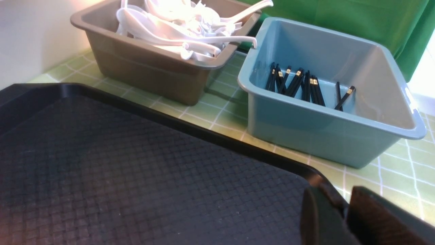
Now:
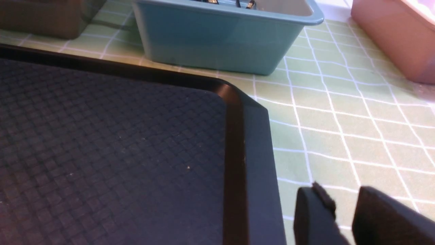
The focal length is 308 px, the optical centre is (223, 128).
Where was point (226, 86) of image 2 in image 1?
[318, 176]
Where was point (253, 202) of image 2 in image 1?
out of view
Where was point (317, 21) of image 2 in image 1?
[419, 136]
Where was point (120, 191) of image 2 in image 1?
out of view
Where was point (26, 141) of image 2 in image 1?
[149, 194]
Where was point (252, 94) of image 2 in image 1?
[341, 187]
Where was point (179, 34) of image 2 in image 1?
[282, 122]
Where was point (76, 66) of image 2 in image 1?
[192, 133]
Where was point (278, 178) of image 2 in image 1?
out of view
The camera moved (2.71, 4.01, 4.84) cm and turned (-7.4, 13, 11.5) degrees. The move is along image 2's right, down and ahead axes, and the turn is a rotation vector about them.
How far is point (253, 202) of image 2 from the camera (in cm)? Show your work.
Match in image 1: out of view, so can't triangulate
Depth ≈ 23.3 cm
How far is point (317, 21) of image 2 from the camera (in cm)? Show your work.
Match in image 1: (419, 136)
Lens distortion: small
Without the rotation = (419, 136) rotated by (7.4, -13, -11.5) degrees = (328, 68)
Parallax in y = 68 - 21 = 47 px
Pixels from centre = 68 - 128 = -60 px
Depth = (focal length · move down - pixels from centre · move ahead) / parallax = (308 · 4.01 - (-60) · 4.84) / 47 = (1235.08 - (-290.4)) / 47 = 1525.48 / 47 = 32.5 cm
